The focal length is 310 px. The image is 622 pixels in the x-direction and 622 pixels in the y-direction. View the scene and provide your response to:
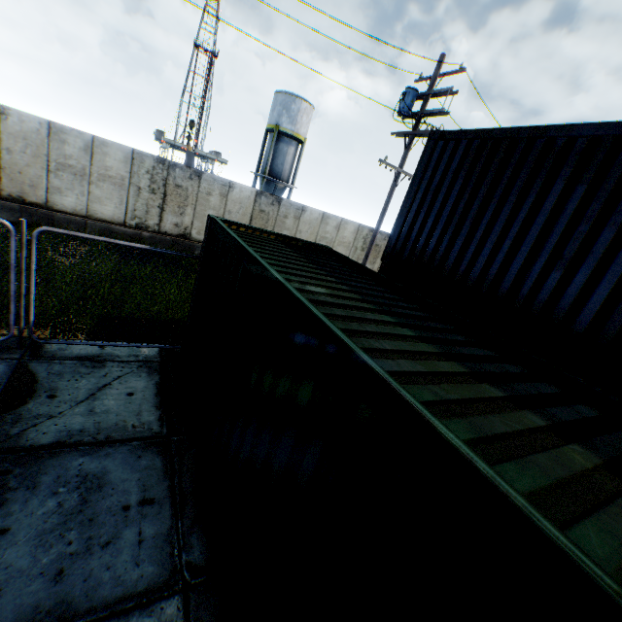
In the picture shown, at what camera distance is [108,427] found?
4.41 meters

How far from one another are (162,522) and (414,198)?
287 inches

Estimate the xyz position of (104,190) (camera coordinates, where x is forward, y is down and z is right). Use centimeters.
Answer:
(1172, -452, -778)

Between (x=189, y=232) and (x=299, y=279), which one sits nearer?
(x=299, y=279)

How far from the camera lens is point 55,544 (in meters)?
3.01

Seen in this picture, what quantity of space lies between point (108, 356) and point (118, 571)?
3847 mm

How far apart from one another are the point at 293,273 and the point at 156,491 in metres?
3.13

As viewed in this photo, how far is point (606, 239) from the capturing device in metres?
4.17

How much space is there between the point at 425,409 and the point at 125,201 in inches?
553

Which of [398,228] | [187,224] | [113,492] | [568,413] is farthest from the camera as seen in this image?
[187,224]

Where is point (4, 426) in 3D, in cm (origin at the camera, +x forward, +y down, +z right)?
(395, 146, -389)

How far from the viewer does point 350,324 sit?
2.65 m

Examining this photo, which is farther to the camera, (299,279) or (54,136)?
(54,136)

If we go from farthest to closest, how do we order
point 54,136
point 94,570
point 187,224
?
point 187,224, point 54,136, point 94,570

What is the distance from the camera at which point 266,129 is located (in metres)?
31.5

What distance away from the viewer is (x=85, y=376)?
5.17 metres

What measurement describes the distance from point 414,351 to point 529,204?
4.21 m

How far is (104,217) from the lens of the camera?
39.6ft

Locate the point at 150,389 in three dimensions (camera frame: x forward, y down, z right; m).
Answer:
(5.38, 1.35, -2.78)

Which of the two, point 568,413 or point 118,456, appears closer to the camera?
point 568,413

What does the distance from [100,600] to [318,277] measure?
12.4 ft

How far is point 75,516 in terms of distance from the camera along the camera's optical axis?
3.28 m

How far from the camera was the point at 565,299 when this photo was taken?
4488 mm
